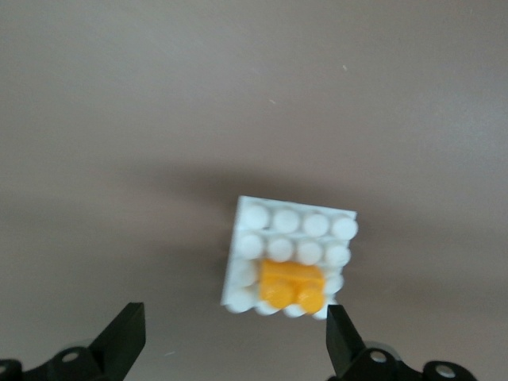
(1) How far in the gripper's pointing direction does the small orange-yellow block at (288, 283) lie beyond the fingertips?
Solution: 13.0 centimeters.
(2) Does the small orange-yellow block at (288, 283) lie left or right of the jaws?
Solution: Right.
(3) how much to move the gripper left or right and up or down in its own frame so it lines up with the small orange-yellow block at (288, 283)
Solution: Right by 4.1 centimeters / down by 3.6 centimeters.
